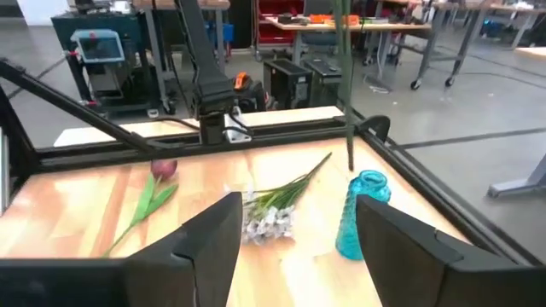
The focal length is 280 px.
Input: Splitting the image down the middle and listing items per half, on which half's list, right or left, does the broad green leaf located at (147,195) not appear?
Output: Right
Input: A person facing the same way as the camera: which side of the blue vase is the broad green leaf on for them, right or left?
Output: Left
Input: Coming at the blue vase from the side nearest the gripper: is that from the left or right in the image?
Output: Left
